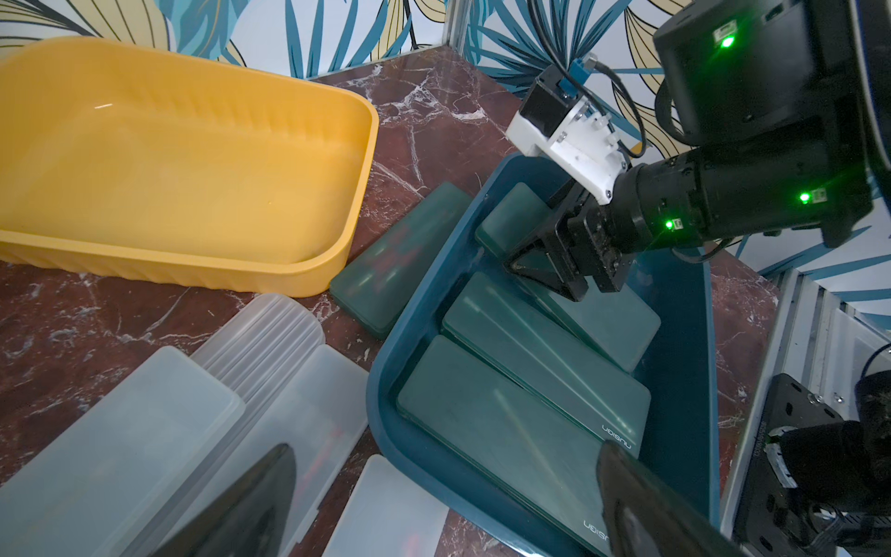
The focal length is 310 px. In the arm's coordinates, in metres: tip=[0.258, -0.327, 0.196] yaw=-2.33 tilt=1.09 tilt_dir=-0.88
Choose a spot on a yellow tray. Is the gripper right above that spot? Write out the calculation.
Yellow tray: at (184, 169)
Going straight down, the gripper lands at: (397, 486)
Offset right in the image ~ -0.263 m
Offset up in the image ~ 0.284 m
Image right, in the arm's axes = (cos(yaw), sin(yaw)) = (cos(-2.33), sin(-2.33)) = (-0.688, -0.725)
Image up, in the arm's axes = (-sin(yaw), cos(yaw)) = (0.725, -0.688)
Move = offset right * image right + offset up * image up = -0.263 * (-0.688, -0.725) + 0.284 * (0.725, -0.688) = (0.387, -0.005) m
Goal = tip + move = (0.258, -0.327) + (0.387, -0.005) = (0.645, -0.332) m
Length of the move = sqrt(0.387**2 + (-0.005)**2) = 0.387 m
Lined up (within 0.02 m)? 0.387 >= 0.02, so no
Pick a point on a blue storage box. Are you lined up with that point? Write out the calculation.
Blue storage box: at (675, 368)
Going straight down, the gripper lands at: (397, 486)
Offset right in the image ~ 0.260 m
Offset up in the image ~ 0.091 m
Image right, in the arm's axes = (cos(yaw), sin(yaw)) = (cos(-2.33), sin(-2.33)) = (-0.688, -0.725)
Image up, in the arm's axes = (-sin(yaw), cos(yaw)) = (0.725, -0.688)
Move = offset right * image right + offset up * image up = 0.260 * (-0.688, -0.725) + 0.091 * (0.725, -0.688) = (-0.113, -0.251) m
Goal = tip + move = (0.258, -0.327) + (-0.113, -0.251) = (0.145, -0.578) m
Length of the move = sqrt((-0.113)**2 + (-0.251)**2) = 0.275 m
Lined up (within 0.02 m)? 0.275 >= 0.02, so no
